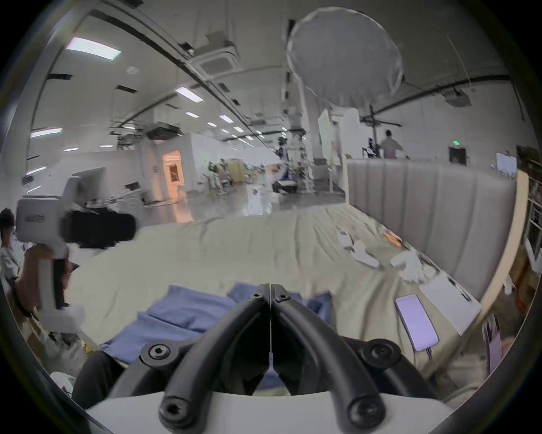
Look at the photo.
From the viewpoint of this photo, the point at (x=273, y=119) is 7.0 meters away.
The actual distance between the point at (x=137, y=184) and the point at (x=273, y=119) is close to 7.4 meters.
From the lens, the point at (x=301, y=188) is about 4.6 meters away.
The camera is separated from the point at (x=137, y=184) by 5.9 meters.
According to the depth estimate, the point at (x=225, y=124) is 6.9 meters from the camera.
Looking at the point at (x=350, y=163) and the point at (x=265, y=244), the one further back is the point at (x=350, y=163).
